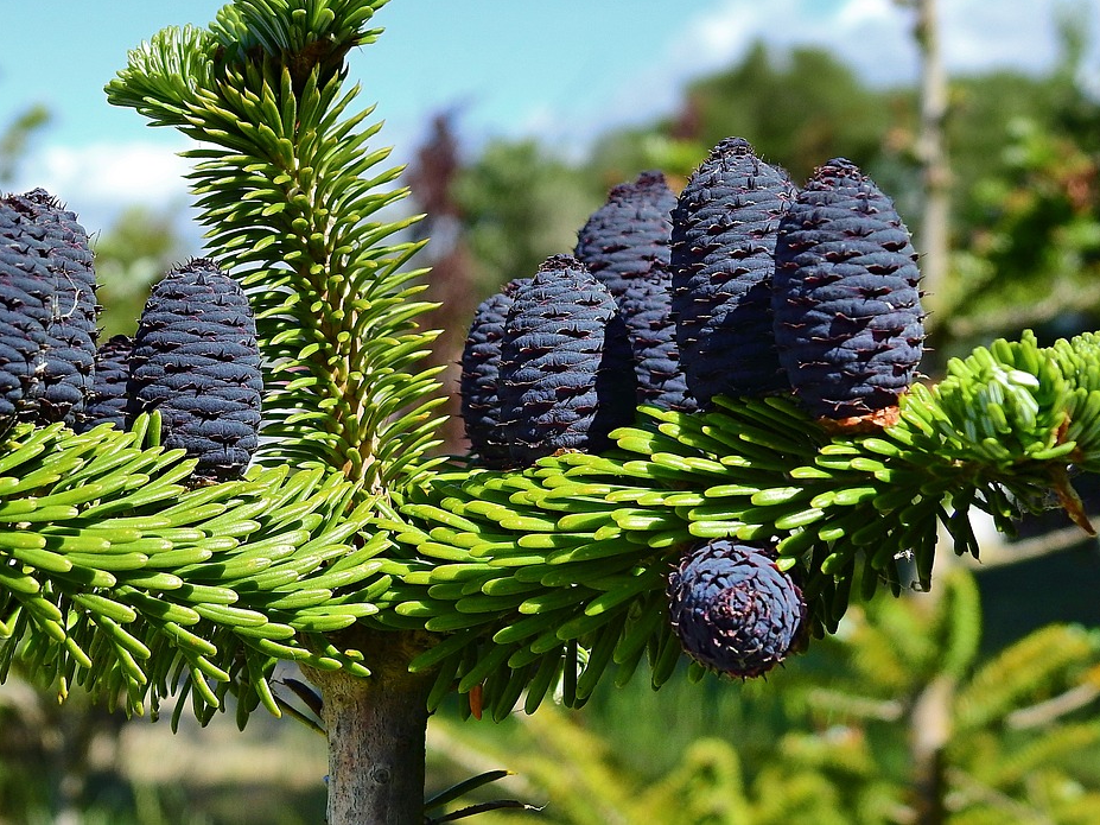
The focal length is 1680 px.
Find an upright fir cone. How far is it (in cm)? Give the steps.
Position in the image: (846, 298)
Endpoints: (838, 158), (856, 425)
Size in pixels = √((856 − 838)² + (425 − 158)²) = 268 px
Physical size ≈ 5.6 cm
Depth = focal length × physical size / size in pixels = 1680 × 5.6 / 268 = 35.1 cm
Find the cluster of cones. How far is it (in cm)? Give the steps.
Position in the image: (707, 341)
Endpoints: (510, 468), (852, 167)
Size in pixels = √((852 − 510)² + (468 − 167)²) = 456 px
Physical size ≈ 9.9 cm
Depth = focal length × physical size / size in pixels = 1680 × 9.9 / 456 = 36.5 cm
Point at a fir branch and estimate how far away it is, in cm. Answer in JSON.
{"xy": [303, 216], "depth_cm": 39.7}
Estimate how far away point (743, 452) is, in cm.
35.7
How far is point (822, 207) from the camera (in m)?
0.351
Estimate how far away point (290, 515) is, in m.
0.372
